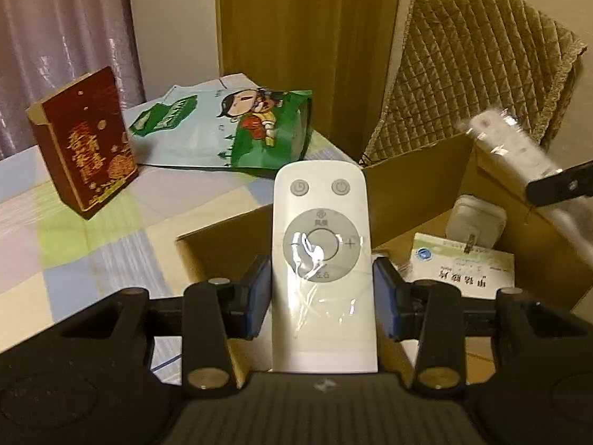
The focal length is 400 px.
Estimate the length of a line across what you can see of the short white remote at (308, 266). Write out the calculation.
True size ≈ 3.7 cm
Endpoints: (273, 267), (371, 266)
Size in pixels = sqrt((371 - 273)^2 + (267 - 266)^2) = 98 px
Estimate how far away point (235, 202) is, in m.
0.482
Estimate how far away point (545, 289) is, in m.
0.379
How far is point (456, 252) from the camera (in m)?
0.403
